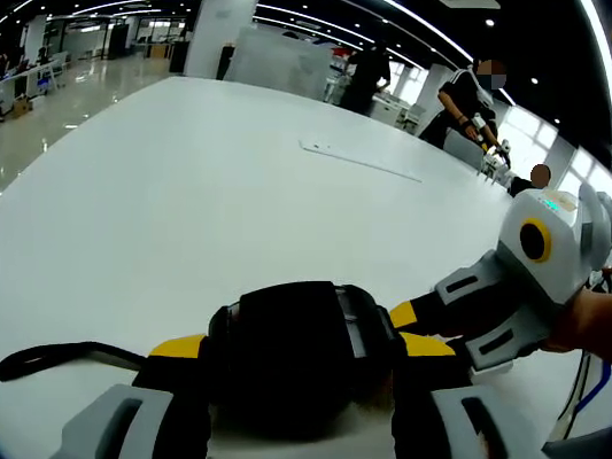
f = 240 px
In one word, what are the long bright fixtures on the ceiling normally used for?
Lighting
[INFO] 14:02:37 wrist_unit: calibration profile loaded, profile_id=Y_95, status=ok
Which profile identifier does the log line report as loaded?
The log line reports the profile identifier Y_95.
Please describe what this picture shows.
The picture shows a wide-angle view of a gripper at a large white table with a dark object between its fingers, a second grey and white device to the right, and people in a bright, open office behind.
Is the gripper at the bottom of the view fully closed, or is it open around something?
The gripper is partly open, with its fingers on either side of a dark object.
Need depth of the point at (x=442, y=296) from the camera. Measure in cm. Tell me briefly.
Somewhere near 14.4 cm.
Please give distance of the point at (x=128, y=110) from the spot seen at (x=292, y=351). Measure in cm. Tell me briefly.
Approximately 59.2 cm.
